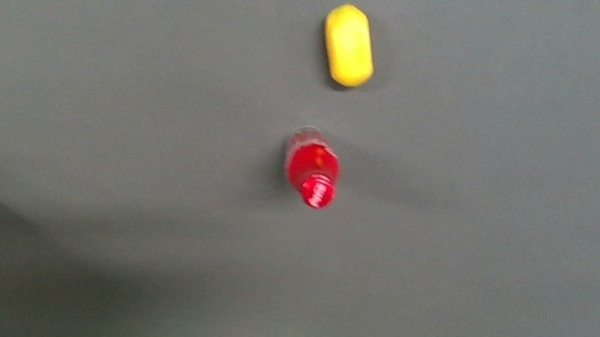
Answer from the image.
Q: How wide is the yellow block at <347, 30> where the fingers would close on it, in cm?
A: 4.7 centimetres wide.
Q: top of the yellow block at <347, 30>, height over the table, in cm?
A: It reaches 4.6 centimetres.
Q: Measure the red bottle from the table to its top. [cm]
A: It's 18.5 centimetres tall.
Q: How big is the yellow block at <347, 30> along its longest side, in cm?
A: Somewhere around 8.3 centimetres.
